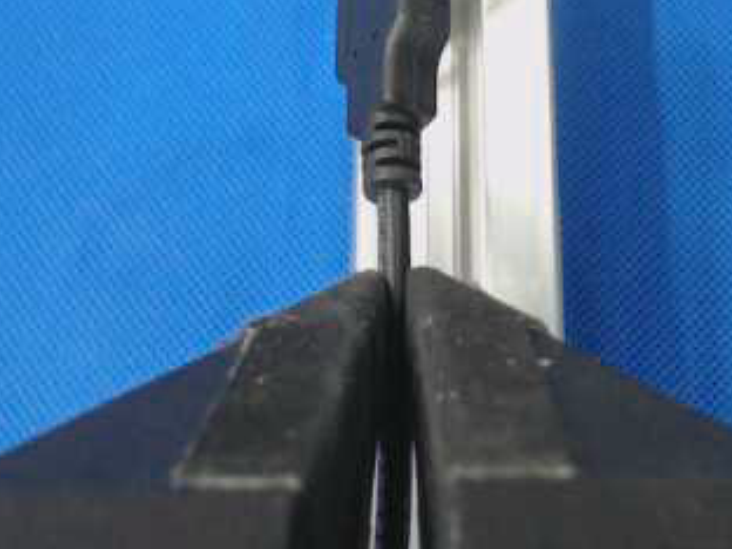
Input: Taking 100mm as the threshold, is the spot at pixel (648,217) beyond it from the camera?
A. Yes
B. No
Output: A.
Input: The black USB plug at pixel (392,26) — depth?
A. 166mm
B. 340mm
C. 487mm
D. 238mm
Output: A.
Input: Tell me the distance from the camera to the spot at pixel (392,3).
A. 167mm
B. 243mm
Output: A.
